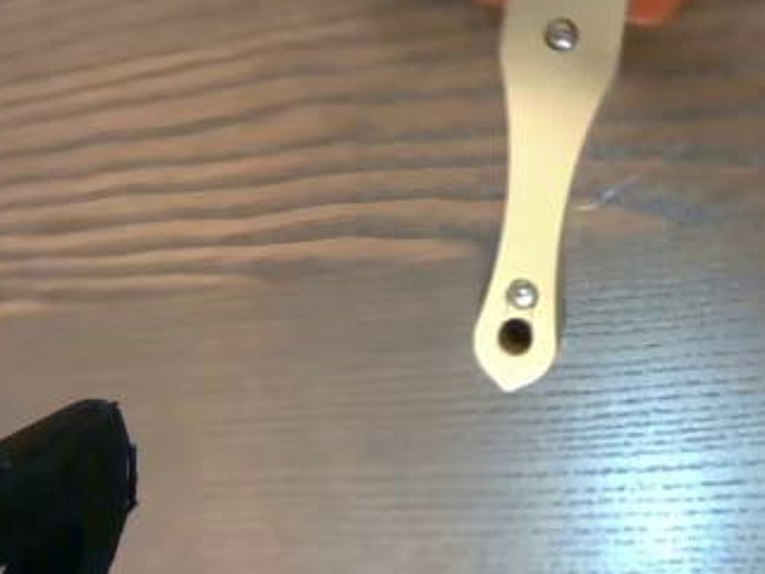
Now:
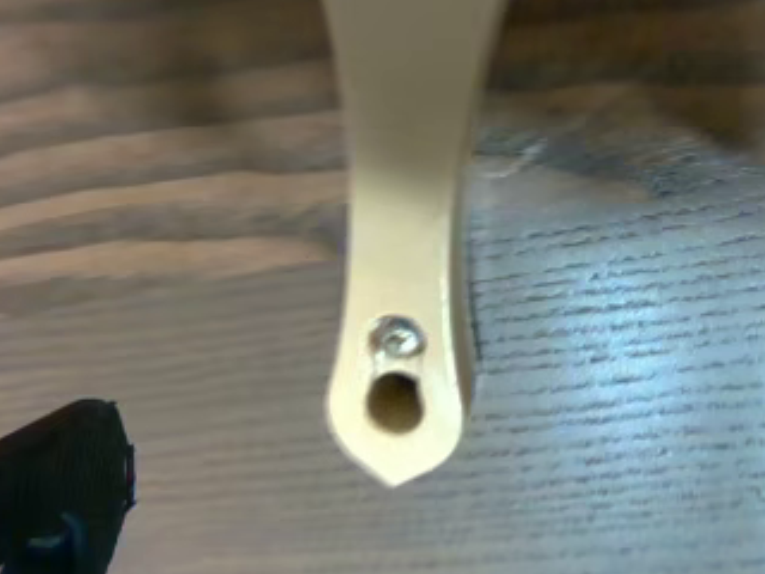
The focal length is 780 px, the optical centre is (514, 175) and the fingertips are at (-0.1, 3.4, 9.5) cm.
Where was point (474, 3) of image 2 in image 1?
[585, 105]
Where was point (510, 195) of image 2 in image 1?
[593, 221]
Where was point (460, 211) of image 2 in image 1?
[565, 226]
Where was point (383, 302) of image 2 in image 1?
[517, 270]
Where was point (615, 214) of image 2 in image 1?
[655, 236]
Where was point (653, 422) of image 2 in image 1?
[672, 375]
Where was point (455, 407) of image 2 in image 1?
[551, 343]
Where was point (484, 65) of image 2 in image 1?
[584, 144]
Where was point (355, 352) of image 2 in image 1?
[495, 301]
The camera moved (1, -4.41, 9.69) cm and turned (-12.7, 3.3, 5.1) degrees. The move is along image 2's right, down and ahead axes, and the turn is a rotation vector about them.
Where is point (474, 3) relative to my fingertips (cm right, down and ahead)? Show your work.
In image 1: (585, 105)
Lens distortion: small
With the camera's turn undone = (585, 105) rotated by (12.7, -3.3, -5.1) degrees = (527, -80)
Disparity in y = -80 - 3 = -83 px
Pixels from centre = -80 - 175 = -255 px
Depth = (focal length * move down - pixels from centre * move ahead) / disparity = (780 * (-4.41) - (-255) * 9.69) / (-83) = (-3439.8 - (-2470.95)) / (-83) = -968.85 / (-83) = 11.7 cm
Right of the camera = (x - centre x) * depth / focal length = (474 - 514) * 11.7 / 780 = -0.6 cm
Down from the camera = (y - centre y) * depth / focal length = (3 - 175) * 11.7 / 780 = -2.6 cm
Offset = (right, down, depth) - fingertips = (-0.6, -2.6, 11.7) - (-0.1, 3.4, 9.5) = (-0.5, -6.0, 2.2) cm
Would closing now pinch that exact spot? no
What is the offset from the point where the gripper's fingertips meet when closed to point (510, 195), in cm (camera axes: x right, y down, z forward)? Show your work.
In image 1: (593, 221)
Lens distortion: small
With the camera's turn undone = (593, 221) rotated by (12.7, -3.3, -5.1) degrees = (544, 42)
Disparity in y = 42 - 195 = -153 px
Pixels from centre = 42 - 175 = -133 px
Depth = (focal length * move down - pixels from centre * move ahead) / disparity = (780 * (-4.41) - (-133) * 9.69) / (-153) = (-3439.8 - (-1288.77)) / (-153) = -2151.03 / (-153) = 14.1 cm
Right of the camera = (x - centre x) * depth / focal length = (510 - 514) * 14.1 / 780 = -0.1 cm
Down from the camera = (y - centre y) * depth / focal length = (195 - 175) * 14.1 / 780 = 0.4 cm
Offset = (right, down, depth) - fingertips = (-0.1, 0.4, 14.1) - (-0.1, 3.4, 9.5) = (0.0, -3.0, 4.6) cm
Would closing now pinch that exact spot? no
